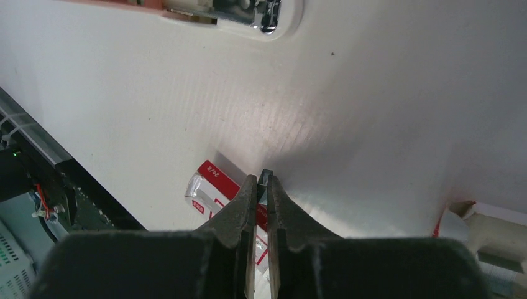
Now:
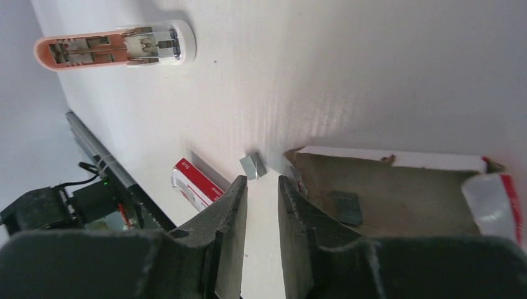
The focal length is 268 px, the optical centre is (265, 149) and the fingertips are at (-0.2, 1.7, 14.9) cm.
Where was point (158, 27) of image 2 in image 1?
out of view
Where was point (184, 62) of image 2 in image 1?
[273, 40]
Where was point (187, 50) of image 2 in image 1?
[290, 27]
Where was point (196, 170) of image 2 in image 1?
[227, 179]
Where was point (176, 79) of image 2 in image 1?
[227, 54]
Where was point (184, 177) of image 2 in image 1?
[211, 187]
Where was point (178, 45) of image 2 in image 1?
[275, 13]
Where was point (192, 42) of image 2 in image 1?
[298, 16]
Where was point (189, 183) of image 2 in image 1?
[218, 196]
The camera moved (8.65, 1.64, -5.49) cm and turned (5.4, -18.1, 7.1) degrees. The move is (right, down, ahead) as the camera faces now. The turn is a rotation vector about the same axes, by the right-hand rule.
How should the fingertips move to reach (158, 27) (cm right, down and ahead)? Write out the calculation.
Same point in image 1: out of view, so can't triangulate
Depth by eye ≈ 17.4 cm
Right of the camera ≈ -7.1 cm
Down from the camera ≈ -8.0 cm
Offset = (right, down, depth) − fingertips = (-7.1, -8.0, 17.4) − (-0.2, 1.7, 14.9) = (-6.9, -9.7, 2.5) cm
Between the fingers? no
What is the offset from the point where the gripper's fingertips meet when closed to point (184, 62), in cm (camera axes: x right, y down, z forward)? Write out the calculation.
Same point in image 1: (273, 40)
Lens distortion: small
With the camera's turn undone = (273, 40) rotated by (-5.4, 18.1, -7.1) degrees = (347, 58)
Disparity in x = 347 − 184 = 163 px
Pixels from centre = 347 − 265 = 82 px
Depth = (focal length × move right − pixels from centre × move ahead) ÷ disparity = (268 × 8.65 − 82 × (-5.49)) ÷ 163 = (2318.2 − (-450.18)) ÷ 163 = 2768.38 ÷ 163 = 17.0 cm
Right of the camera = (x − centre x) × depth ÷ focal length = (184 − 265) × 17.0 ÷ 268 = -5.1 cm
Down from the camera = (y − centre y) × depth ÷ focal length = (62 − 149) × 17.0 ÷ 268 = -5.5 cm
Offset = (right, down, depth) − fingertips = (-5.1, -5.5, 17.0) − (-0.2, 1.7, 14.9) = (-4.9, -7.2, 2.1) cm
Between the fingers? no
